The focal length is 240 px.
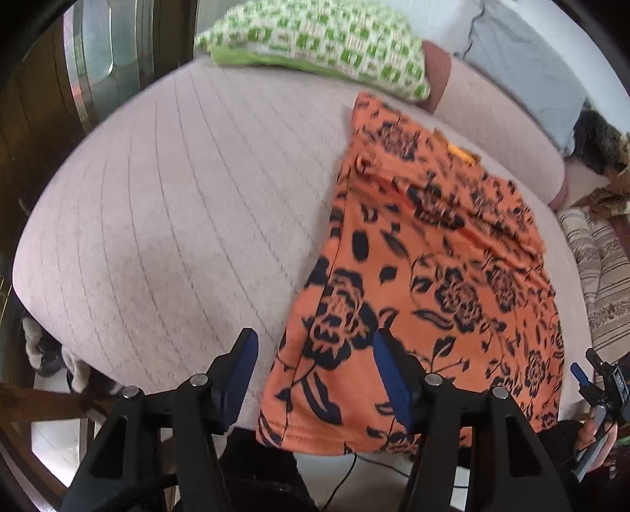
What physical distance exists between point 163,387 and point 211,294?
8.0 centimetres

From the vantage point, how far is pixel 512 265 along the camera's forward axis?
0.894 ft

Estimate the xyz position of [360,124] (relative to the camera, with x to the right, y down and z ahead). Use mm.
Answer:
(66, -209, 293)

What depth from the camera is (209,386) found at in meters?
0.07

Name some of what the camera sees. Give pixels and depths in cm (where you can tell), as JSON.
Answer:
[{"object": "green-and-white patterned pillow", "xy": [323, 43]}, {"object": "pale quilted bed", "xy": [189, 205], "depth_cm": 19.6}]

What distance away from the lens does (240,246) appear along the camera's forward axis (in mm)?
191

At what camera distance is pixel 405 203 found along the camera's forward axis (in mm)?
247

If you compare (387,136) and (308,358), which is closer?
(308,358)

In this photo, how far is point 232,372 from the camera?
8.0cm

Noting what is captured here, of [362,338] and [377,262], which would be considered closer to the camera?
[362,338]

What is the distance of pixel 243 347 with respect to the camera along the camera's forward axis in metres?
0.10

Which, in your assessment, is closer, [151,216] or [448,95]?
[151,216]

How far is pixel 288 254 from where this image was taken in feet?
0.65

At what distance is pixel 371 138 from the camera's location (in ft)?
0.94

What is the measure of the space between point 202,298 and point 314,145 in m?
0.23

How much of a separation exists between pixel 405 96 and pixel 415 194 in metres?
0.40

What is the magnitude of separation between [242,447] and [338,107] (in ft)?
1.55

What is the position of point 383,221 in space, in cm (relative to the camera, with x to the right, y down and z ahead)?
(6.3, -4.6, 20.9)
